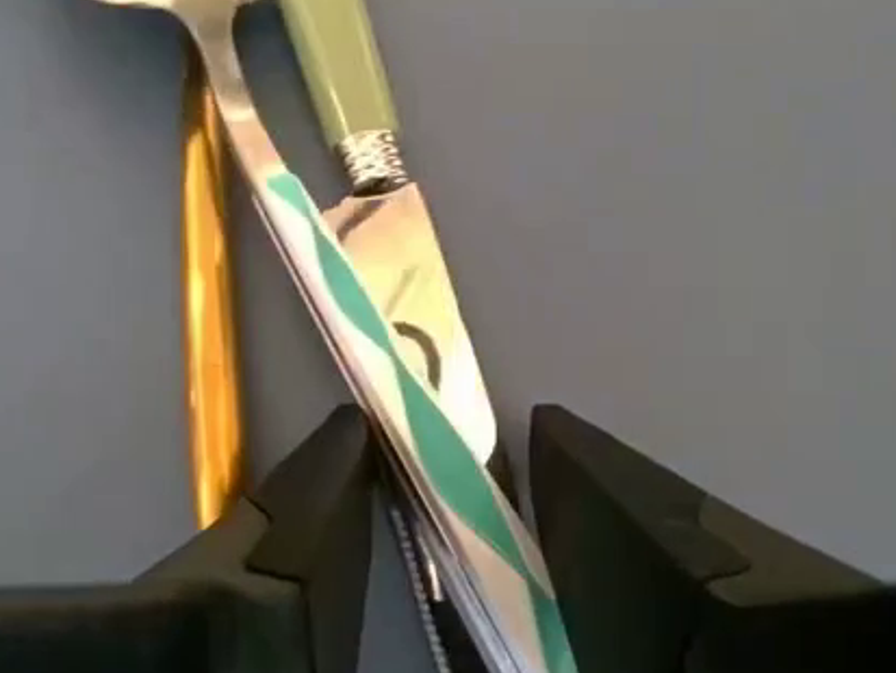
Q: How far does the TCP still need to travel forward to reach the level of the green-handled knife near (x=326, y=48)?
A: about 31 mm
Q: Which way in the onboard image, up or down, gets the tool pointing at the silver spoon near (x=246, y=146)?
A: up
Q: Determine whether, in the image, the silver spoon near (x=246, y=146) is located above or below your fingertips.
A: above
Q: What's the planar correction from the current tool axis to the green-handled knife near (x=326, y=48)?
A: left 18 mm, up 58 mm
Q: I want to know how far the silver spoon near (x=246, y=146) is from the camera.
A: about 114 mm
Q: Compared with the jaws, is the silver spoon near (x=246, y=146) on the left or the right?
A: left
